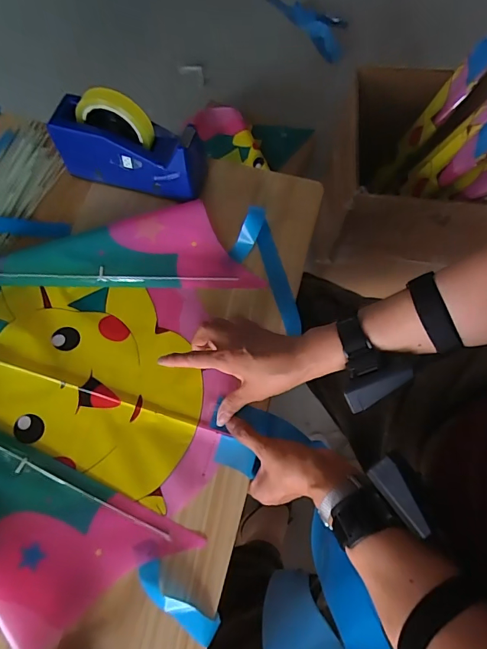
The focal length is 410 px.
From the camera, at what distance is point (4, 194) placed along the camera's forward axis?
610 millimetres

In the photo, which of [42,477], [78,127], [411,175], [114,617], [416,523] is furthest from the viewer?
[411,175]

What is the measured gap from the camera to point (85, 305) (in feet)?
1.824

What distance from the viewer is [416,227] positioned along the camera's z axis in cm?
78.8

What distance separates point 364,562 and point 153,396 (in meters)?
0.293

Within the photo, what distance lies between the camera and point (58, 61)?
152.6 cm

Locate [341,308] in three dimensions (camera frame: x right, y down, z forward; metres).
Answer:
(0.138, -0.022, 0.574)

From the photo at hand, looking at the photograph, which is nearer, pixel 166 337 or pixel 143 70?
pixel 166 337

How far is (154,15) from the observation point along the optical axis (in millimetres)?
1208

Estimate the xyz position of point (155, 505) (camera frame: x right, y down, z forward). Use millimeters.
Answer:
(-101, 207, 467)

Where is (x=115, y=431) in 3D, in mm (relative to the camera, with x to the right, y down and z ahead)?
(-156, 131, 498)

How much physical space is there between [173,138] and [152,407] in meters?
0.350

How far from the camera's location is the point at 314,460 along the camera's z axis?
0.430 meters

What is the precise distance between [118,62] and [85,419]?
1497 millimetres

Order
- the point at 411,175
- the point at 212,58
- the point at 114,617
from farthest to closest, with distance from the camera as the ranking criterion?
1. the point at 212,58
2. the point at 411,175
3. the point at 114,617

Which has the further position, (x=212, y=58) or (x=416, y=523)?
(x=212, y=58)

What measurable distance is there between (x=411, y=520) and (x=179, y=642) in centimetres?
27.4

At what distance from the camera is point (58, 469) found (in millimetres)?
481

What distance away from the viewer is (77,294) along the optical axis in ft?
1.832

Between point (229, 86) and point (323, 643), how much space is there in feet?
5.329

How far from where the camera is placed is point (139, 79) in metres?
1.553

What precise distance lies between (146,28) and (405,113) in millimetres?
901

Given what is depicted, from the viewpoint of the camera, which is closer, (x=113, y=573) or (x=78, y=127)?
(x=113, y=573)
